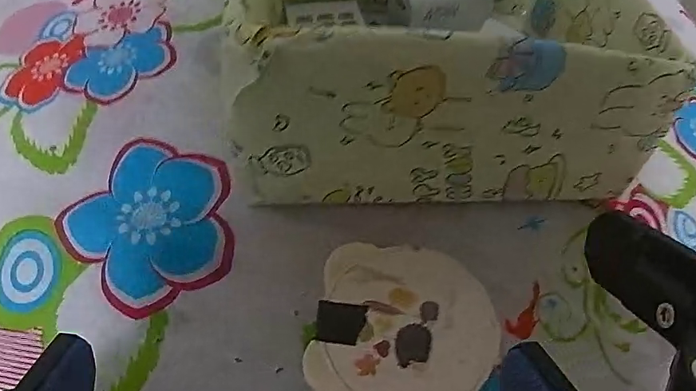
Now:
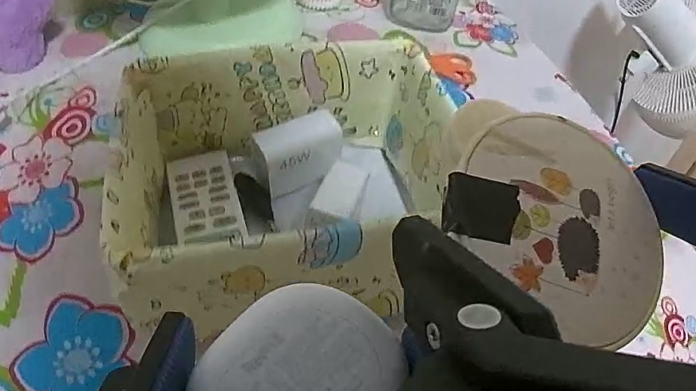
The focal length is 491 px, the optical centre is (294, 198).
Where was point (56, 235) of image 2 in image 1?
[139, 77]
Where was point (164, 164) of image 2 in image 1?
[283, 4]
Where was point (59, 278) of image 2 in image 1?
[137, 122]
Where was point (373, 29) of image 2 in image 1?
out of view
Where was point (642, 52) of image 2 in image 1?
out of view
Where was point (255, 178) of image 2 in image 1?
hidden
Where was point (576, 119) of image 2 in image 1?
out of view
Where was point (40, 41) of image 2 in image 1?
out of view
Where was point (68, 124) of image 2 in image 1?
out of view
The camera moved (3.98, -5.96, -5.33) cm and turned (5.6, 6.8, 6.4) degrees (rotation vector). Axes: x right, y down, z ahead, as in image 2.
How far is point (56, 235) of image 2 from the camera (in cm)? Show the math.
Match in image 1: (139, 77)
Lens distortion: too large to triangulate
Depth by eye ≈ 32.2 cm
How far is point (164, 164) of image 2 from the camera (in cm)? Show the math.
Match in image 1: (283, 4)
Lens distortion: too large to triangulate
Depth by eye ≈ 34.2 cm
